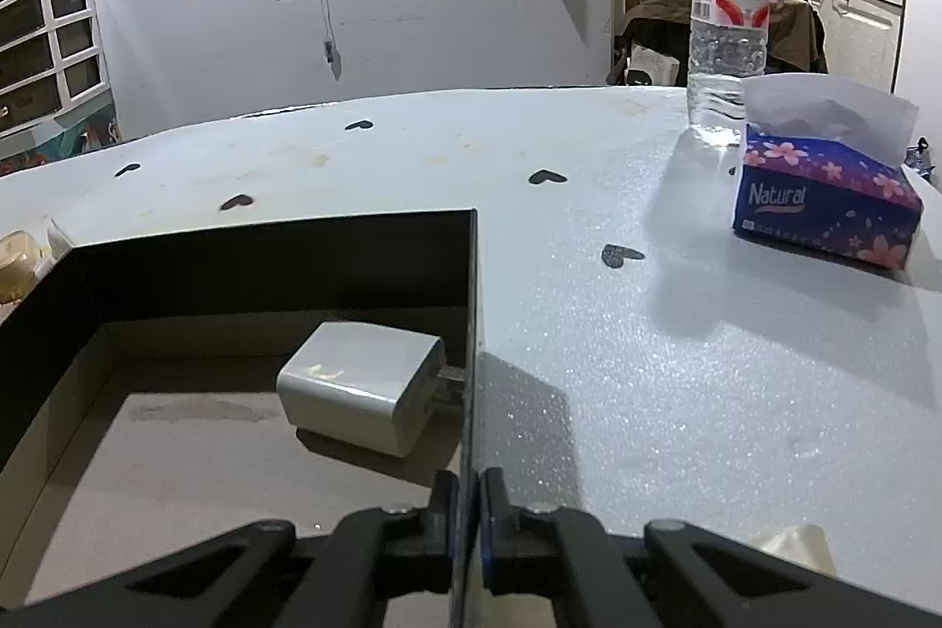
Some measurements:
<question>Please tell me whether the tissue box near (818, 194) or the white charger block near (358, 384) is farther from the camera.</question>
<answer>Probably the tissue box.</answer>
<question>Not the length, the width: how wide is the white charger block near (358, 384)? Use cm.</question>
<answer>Something like 5.6 centimetres.</answer>
